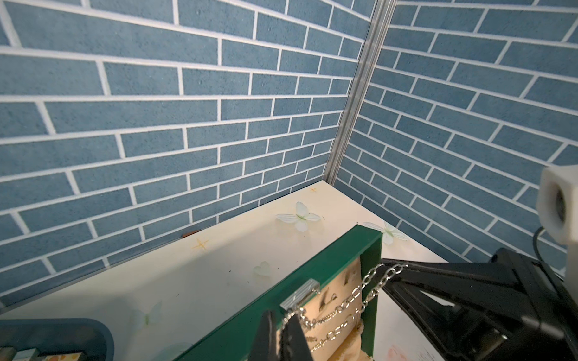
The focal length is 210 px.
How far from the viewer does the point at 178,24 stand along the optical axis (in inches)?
10.68

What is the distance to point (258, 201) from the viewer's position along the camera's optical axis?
557 mm

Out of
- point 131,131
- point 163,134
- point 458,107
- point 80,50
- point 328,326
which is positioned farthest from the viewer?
point 458,107

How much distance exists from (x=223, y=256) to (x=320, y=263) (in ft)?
0.935

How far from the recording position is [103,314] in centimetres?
28.3

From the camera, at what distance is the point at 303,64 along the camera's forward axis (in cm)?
45.3

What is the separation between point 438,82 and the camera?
501 mm

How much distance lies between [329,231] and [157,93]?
1.412ft

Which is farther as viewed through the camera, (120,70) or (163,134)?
(163,134)

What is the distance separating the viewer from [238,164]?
451mm

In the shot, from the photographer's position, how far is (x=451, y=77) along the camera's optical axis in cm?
48.3

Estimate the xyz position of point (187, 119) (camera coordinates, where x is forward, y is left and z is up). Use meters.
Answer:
(0.332, 0.161, 0.089)

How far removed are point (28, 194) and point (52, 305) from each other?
161 mm

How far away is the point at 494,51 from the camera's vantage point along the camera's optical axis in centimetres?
43.3

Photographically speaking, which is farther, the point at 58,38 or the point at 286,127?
the point at 286,127

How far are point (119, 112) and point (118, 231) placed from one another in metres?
0.183

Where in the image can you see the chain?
(344, 305)

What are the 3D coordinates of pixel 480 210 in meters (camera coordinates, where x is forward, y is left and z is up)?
(0.496, -0.429, -0.064)
